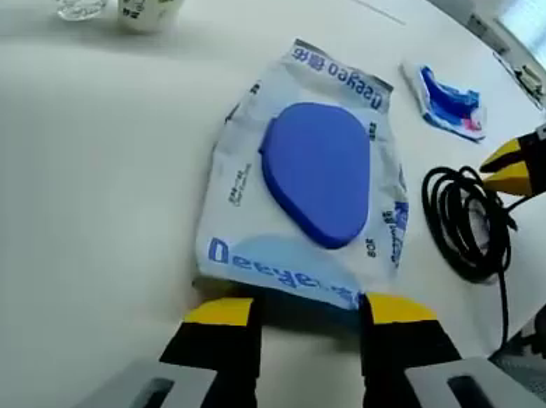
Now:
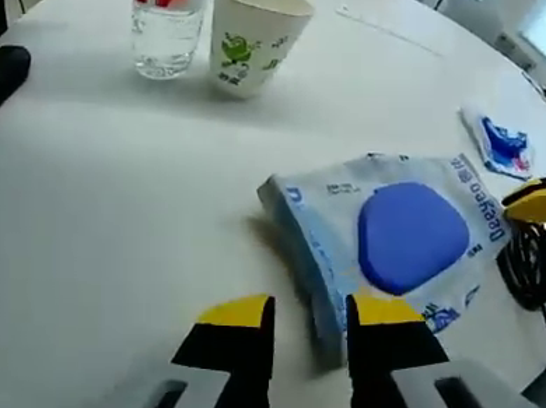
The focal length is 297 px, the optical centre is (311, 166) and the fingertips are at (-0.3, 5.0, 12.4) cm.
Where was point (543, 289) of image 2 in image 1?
[492, 260]
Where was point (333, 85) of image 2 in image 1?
[250, 26]
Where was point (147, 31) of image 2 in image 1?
out of view
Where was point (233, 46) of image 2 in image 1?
out of view
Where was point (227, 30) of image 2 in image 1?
out of view
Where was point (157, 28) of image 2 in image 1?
out of view
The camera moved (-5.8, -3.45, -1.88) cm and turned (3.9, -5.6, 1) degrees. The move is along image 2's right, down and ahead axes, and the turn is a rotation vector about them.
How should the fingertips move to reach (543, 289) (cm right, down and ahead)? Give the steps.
In image 1: (492, 260)
Lens distortion: too large to triangulate
Depth ≈ 20.5 cm
Right of the camera ≈ 23.0 cm
Down from the camera ≈ 12.2 cm
From the fingertips = (right, down, depth) - fingertips = (23.0, 12.2, 20.5) - (-0.3, 5.0, 12.4) = (23.3, 7.2, 8.1) cm
Between the fingers? no
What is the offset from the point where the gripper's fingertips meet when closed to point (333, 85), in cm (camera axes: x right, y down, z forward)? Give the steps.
In image 1: (250, 26)
Lens distortion: too large to triangulate
Depth ≈ 28.8 cm
Right of the camera ≈ 2.3 cm
Down from the camera ≈ -8.1 cm
From the fingertips = (right, down, depth) - fingertips = (2.3, -8.1, 28.8) - (-0.3, 5.0, 12.4) = (2.6, -13.1, 16.4) cm
Between the fingers? no
